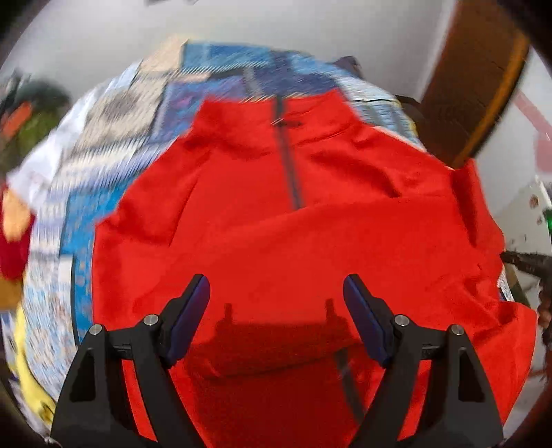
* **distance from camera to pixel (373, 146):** 10.4 inches
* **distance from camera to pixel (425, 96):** 56.7 inches
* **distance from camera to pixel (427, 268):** 7.1 inches
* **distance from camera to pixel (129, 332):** 2.4 inches
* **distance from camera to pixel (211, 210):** 9.3 inches
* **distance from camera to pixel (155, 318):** 2.7 inches
